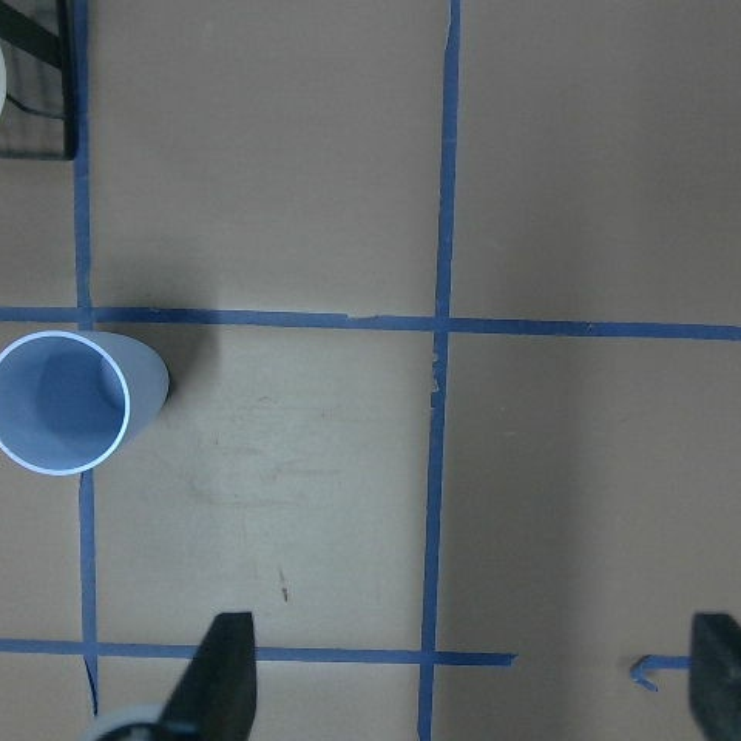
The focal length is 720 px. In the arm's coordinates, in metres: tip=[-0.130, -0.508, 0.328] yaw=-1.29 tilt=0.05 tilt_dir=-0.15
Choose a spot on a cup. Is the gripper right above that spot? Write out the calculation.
Cup: pixel (65, 394)
Spot straight below the gripper: (424, 424)
Offset right in the picture ≈ -0.229 m
Offset up in the picture ≈ 0.030 m
Picture right, in the arm's axes = (cos(yaw), sin(yaw)) = (cos(-1.29), sin(-1.29)) = (0.277, -0.961)
Picture up, in the arm's axes = (-sin(yaw), cos(yaw)) = (0.961, 0.277)
Move = offset right · picture right + offset up · picture up = -0.229 · (0.277, -0.961) + 0.030 · (0.961, 0.277) = (-0.035, 0.228) m
Target = tip + move = (-0.130, -0.508) + (-0.035, 0.228) = (-0.165, -0.280) m
Length of the move = √((-0.035)² + 0.228²) = 0.231 m
Lined up (within 0.02 m)? 0.231 ≥ 0.02, so no
